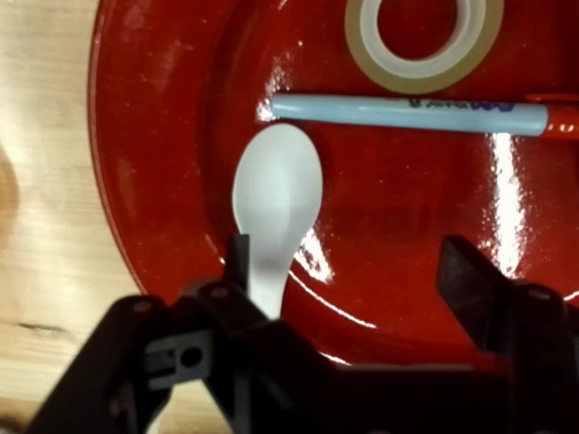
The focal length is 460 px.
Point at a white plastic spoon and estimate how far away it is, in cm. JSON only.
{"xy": [278, 183], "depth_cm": 17.0}
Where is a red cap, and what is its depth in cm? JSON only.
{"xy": [573, 123], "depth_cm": 14.9}
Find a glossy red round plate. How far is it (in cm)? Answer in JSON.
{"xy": [150, 140], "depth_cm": 16.0}
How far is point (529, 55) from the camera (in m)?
0.150
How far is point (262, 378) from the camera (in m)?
0.088
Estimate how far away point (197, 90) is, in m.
0.159
